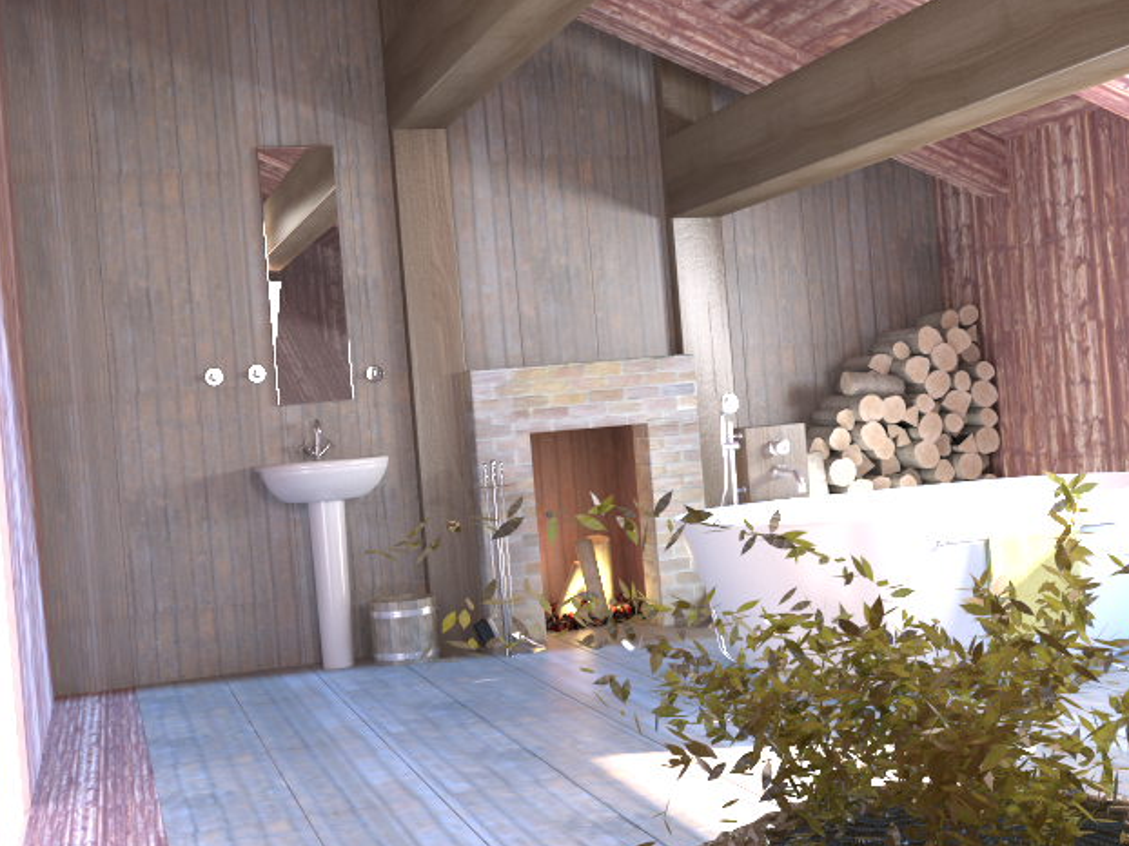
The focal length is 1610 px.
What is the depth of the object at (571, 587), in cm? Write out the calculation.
Opposite edges: (577, 563), (559, 616)
True span ≈ 28.9 cm
Apparent span = sqrt((577 - 559)^2 + (616 - 563)^2) = 56 px
Depth = focal length * true span / apparent span = 1610 * 28.9 / 56 = 830.9 cm
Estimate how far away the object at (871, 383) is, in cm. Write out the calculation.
Opposite edges: (839, 383), (904, 385)
True span ≈ 32.2 cm
Apparent span = sqrt((904 - 839)^2 + (385 - 383)^2) = 65 px
Depth = focal length * true span / apparent span = 1610 * 32.2 / 65 = 797.6 cm
